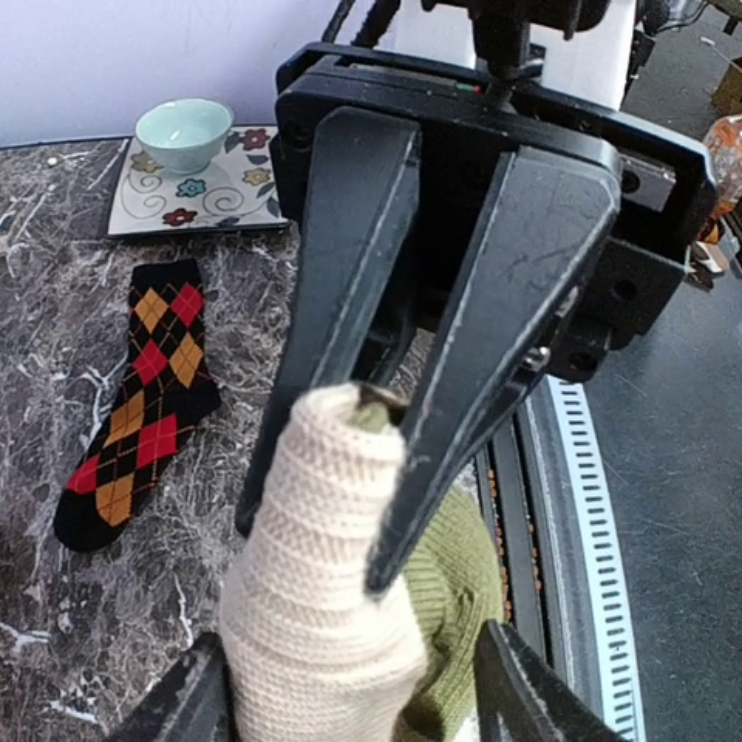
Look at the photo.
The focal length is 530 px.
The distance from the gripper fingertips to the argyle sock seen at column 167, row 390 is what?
Roughly 389 millimetres

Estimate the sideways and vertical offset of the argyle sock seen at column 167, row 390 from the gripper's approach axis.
Left 160 millimetres, down 108 millimetres

